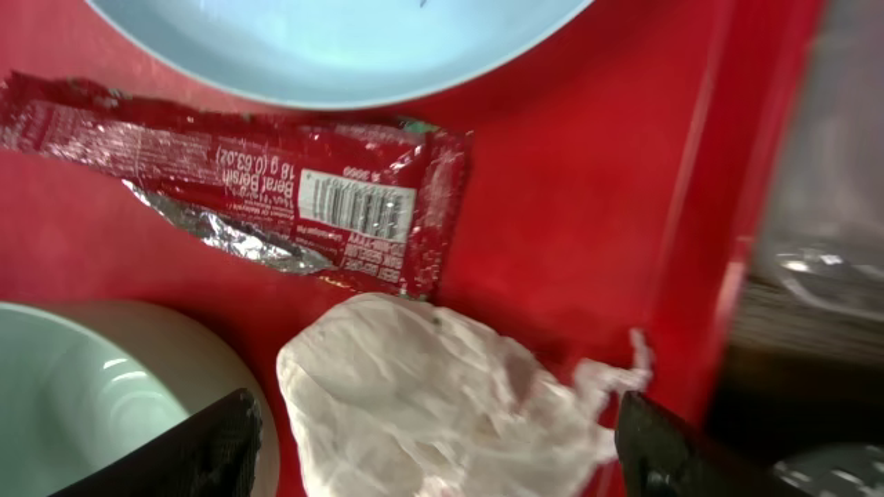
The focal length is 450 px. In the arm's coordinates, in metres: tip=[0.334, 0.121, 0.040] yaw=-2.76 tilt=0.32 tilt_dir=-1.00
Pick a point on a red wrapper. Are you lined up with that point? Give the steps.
Red wrapper: at (250, 181)
Where the gripper would land: (440, 389)
Gap right in the image ≈ -0.056 m
Gap up in the image ≈ 0.049 m
Image right, in the arm's axes = (cos(yaw), sin(yaw)) = (cos(-2.76), sin(-2.76)) = (-0.928, -0.372)
Image up, in the arm's axes = (-sin(yaw), cos(yaw)) = (0.372, -0.928)
Move = gap right × image right + gap up × image up = -0.056 × (-0.928, -0.372) + 0.049 × (0.372, -0.928) = (0.070, -0.025) m
Target = tip + move = (0.334, 0.121) + (0.070, -0.025) = (0.404, 0.096) m
Length of the move = √(0.070² + (-0.025)²) = 0.074 m
Lined up (within 0.02 m)? 0.074 ≥ 0.02, so no
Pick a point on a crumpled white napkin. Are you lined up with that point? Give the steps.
Crumpled white napkin: at (416, 387)
Where the gripper would land: (440, 389)
Gap right in the image ≈ -0.005 m
Gap up in the image ≈ 0.001 m
Image right, in the arm's axes = (cos(yaw), sin(yaw)) = (cos(-2.76), sin(-2.76)) = (-0.928, -0.372)
Image up, in the arm's axes = (-sin(yaw), cos(yaw)) = (0.372, -0.928)
Move = gap right × image right + gap up × image up = -0.005 × (-0.928, -0.372) + 0.001 × (0.372, -0.928) = (0.005, 0.001) m
Target = tip + move = (0.334, 0.121) + (0.005, 0.001) = (0.339, 0.122) m
Length of the move = √(0.005² + 0.001²) = 0.005 m
Lined up (within 0.02 m)? 0.005 < 0.02, so yes
